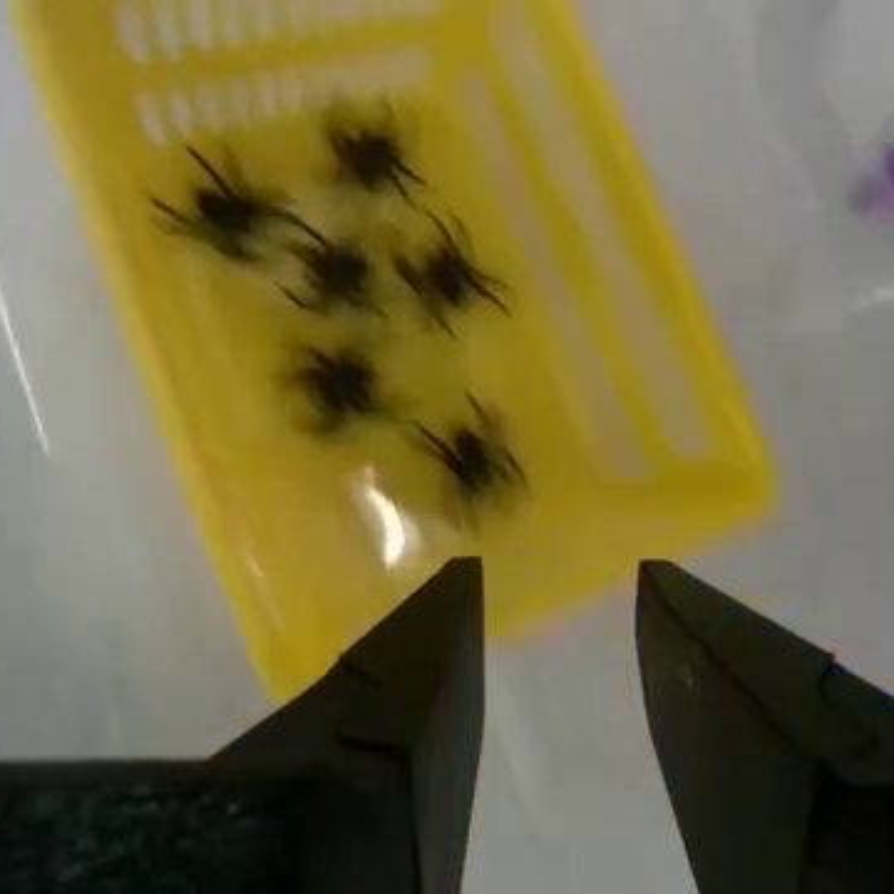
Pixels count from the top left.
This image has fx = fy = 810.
To place the yellow basket near (217, 75) at the black spider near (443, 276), the robot would have to move it horizontally to the right in the image.
Gripper direction (vertical, image) to get closer to the black spider: up.
Vertical direction of the black spider from the yellow basket near (217, 75) in the frame: down
